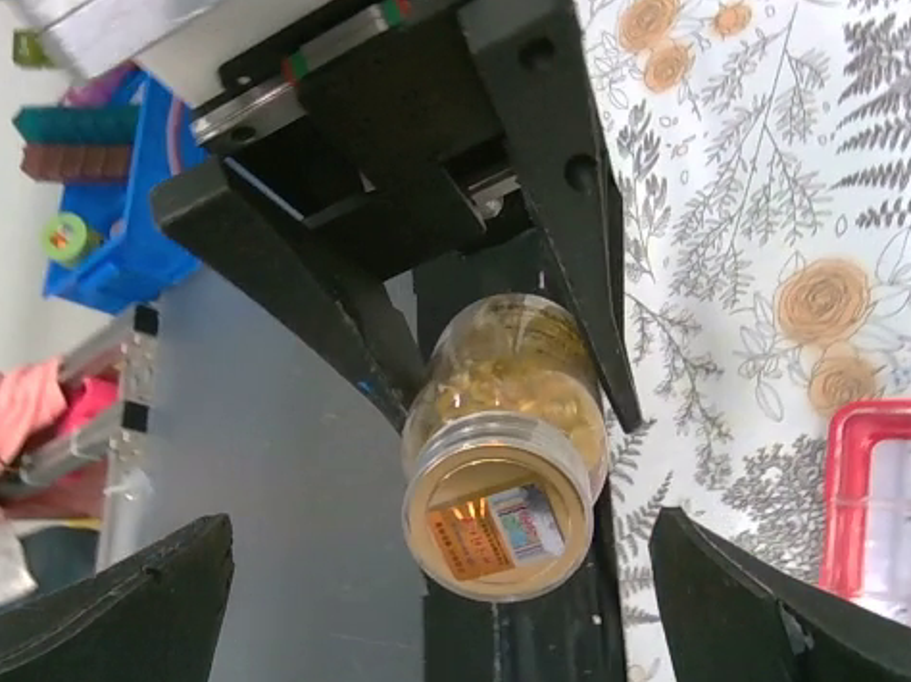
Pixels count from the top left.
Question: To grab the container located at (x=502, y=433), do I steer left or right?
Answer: I'd say right.

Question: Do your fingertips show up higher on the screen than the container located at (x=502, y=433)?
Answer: Nope.

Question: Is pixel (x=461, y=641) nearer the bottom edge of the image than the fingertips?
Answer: Yep.

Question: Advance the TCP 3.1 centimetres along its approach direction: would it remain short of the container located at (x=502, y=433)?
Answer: nope

